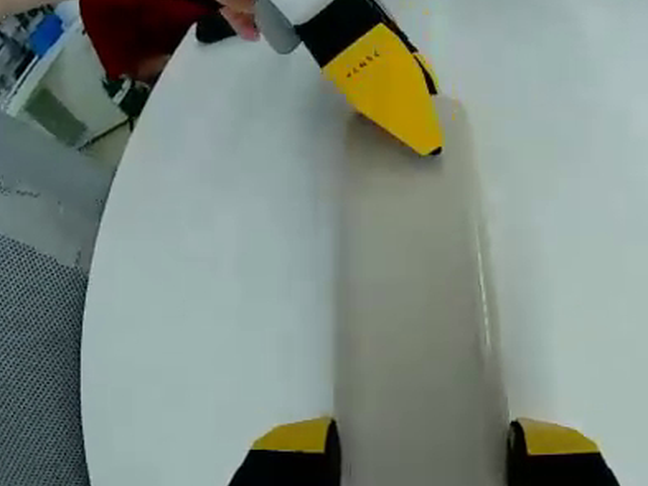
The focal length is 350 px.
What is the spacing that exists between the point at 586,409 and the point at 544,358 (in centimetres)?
3.0

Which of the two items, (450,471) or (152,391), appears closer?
(450,471)

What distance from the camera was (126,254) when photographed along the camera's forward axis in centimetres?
22.8

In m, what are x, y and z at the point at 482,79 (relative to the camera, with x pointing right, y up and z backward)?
(0.089, 0.102, -0.180)

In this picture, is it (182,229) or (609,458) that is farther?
(182,229)

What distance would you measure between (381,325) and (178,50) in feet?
1.32

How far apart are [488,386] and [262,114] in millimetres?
211

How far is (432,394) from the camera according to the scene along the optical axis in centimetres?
10.0

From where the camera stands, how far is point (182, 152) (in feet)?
0.81

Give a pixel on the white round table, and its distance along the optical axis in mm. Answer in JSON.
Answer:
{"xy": [647, 246], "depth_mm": 111}

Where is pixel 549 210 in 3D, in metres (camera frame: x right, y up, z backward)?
(0.102, 0.017, -0.136)

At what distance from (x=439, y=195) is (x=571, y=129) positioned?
0.317ft

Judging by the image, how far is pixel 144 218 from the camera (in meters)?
0.23

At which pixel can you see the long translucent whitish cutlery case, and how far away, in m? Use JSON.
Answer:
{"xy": [417, 379], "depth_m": 0.104}

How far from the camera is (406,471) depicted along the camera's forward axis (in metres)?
0.09

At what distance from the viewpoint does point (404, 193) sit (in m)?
0.14

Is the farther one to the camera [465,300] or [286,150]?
[286,150]

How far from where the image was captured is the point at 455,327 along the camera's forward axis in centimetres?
10.7

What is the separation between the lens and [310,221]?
6.94 inches
